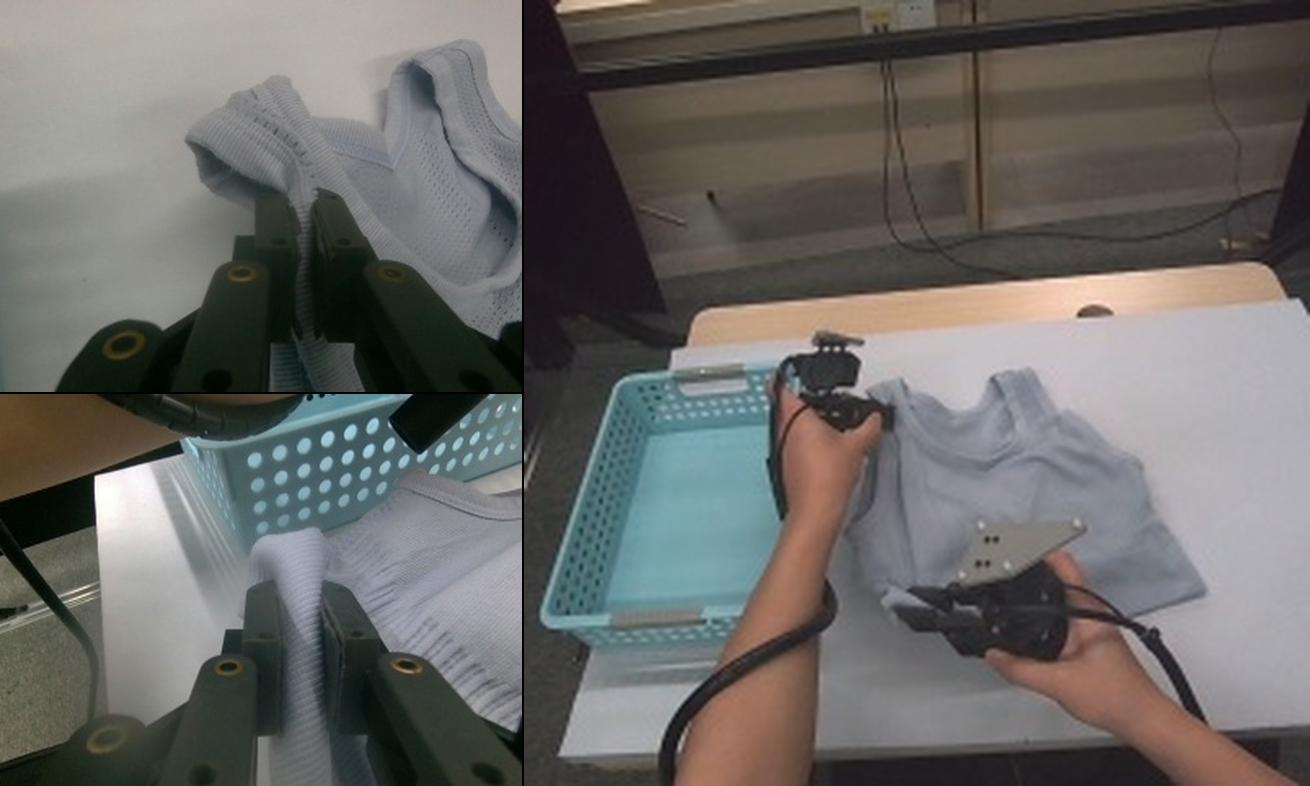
<question>Does the gap between the lens and the basket at <326, 468> exceed 10 inches? Return a boolean.</question>
<answer>False</answer>
<question>Out of point <292, 765> and point <230, 538>, which one is the farther away?</question>
<answer>Point <230, 538>.</answer>
<question>Which is closest to the camera between point <85, 579> and point <289, 677>?</question>
<answer>Point <289, 677>.</answer>
